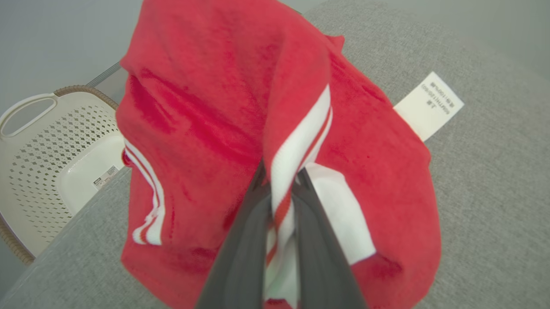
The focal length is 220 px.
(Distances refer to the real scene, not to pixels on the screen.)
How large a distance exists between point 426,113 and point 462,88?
94mm

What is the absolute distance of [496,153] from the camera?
0.142 meters

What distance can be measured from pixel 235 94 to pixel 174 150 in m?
0.047

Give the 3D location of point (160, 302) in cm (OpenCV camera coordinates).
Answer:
(-6.0, 7.7, 11.3)

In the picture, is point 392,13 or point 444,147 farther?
point 392,13

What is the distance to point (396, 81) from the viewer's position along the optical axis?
16.8 cm

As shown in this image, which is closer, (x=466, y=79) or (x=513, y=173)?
(x=513, y=173)

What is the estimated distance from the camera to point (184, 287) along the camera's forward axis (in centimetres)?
10.5

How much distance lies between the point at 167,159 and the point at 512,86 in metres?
0.273

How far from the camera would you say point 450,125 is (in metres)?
0.151

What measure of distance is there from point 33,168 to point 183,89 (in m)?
0.545

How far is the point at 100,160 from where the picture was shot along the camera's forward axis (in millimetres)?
505

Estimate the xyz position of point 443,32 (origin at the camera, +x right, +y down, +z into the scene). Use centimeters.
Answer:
(16.6, -12.0, 20.1)

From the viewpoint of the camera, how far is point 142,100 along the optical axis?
0.439ft

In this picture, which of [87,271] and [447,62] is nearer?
[87,271]

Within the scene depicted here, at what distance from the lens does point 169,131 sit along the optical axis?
125 mm

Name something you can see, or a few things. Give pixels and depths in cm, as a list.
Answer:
- white care label (427, 105): 11.2 cm
- pale perforated basket (40, 140): 41.4 cm
- red garment (204, 104): 12.8 cm

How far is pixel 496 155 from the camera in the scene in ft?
0.465
